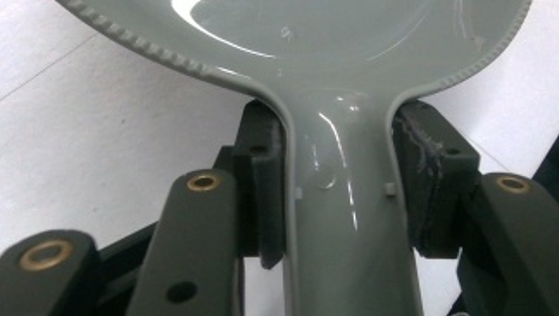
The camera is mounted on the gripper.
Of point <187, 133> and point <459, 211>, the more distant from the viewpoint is point <187, 133>.
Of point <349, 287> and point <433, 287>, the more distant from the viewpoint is point <433, 287>.
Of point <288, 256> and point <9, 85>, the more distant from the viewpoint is point <9, 85>.
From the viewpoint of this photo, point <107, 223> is 15.2cm away.
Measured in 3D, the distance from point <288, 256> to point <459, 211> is 4.0cm.
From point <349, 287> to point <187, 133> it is 10.8cm.
